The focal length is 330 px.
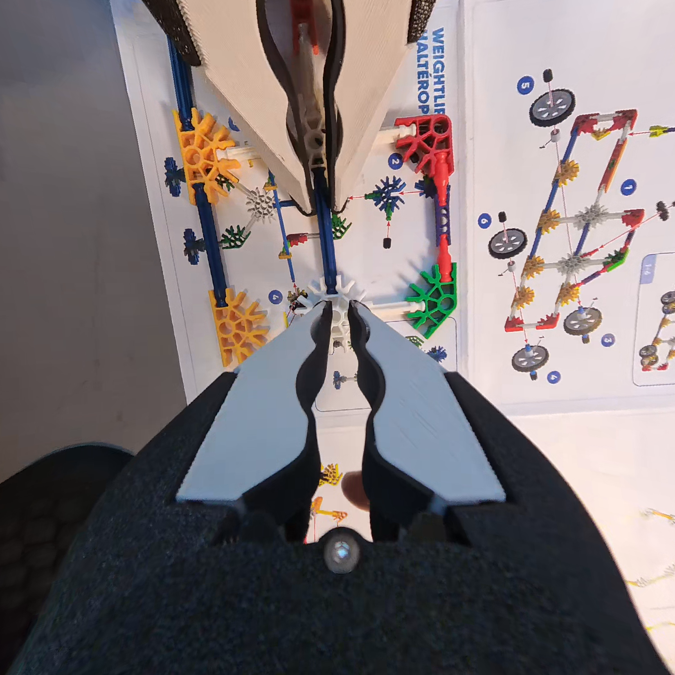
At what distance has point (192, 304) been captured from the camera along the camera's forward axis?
0.539 ft

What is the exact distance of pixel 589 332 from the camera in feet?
0.527

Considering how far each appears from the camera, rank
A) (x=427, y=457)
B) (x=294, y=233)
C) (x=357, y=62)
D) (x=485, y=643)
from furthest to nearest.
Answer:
(x=294, y=233)
(x=357, y=62)
(x=427, y=457)
(x=485, y=643)

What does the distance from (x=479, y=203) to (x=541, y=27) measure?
71mm

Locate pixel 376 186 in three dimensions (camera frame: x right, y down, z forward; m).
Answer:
(0.018, -0.069, 0.151)

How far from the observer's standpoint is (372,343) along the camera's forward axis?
0.353ft

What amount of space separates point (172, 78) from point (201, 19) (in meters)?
0.073

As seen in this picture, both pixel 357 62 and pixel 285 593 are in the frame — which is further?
pixel 357 62

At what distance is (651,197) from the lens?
14.7 centimetres

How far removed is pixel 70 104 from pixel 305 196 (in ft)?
0.366

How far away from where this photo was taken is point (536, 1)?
13.4cm

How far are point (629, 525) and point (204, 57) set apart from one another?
285mm

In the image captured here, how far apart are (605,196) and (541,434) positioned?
119mm

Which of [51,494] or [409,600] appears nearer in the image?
[409,600]

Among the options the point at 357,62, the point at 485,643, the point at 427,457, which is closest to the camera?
the point at 485,643

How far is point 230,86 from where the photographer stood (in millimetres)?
100

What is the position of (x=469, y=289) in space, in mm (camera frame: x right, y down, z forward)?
(65, -24, 159)

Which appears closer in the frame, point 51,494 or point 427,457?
point 427,457

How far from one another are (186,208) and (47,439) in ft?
0.477

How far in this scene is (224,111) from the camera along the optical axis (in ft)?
0.480

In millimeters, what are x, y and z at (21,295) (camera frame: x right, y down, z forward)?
(-154, -20, 165)

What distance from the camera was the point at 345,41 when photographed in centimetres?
9.2

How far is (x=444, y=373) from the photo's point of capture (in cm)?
9.4
